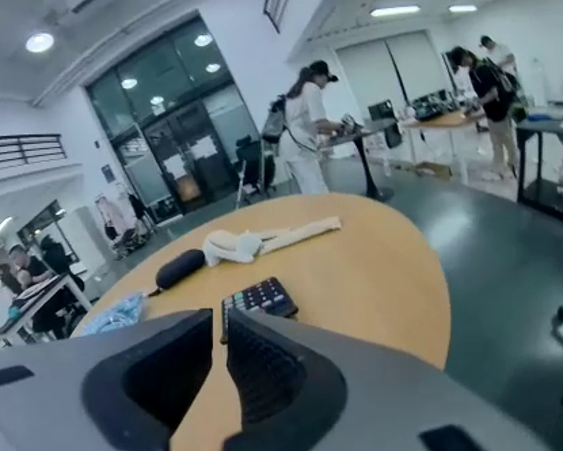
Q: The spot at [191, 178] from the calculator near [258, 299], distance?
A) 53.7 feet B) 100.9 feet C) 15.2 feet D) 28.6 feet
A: C
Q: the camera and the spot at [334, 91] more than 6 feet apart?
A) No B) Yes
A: B
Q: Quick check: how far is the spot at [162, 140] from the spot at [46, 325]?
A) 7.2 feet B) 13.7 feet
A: B
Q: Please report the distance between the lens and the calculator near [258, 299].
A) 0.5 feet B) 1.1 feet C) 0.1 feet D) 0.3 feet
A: B
